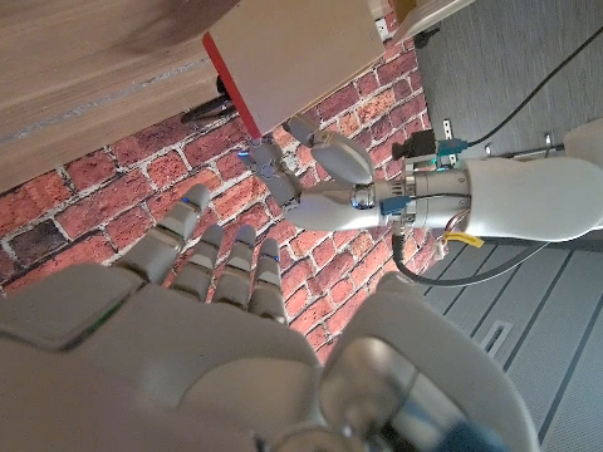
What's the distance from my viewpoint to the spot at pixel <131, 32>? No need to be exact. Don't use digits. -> Ten inches
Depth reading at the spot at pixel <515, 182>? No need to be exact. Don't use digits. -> Thirteen inches
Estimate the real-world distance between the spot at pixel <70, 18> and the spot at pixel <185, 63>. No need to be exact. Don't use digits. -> Eight inches
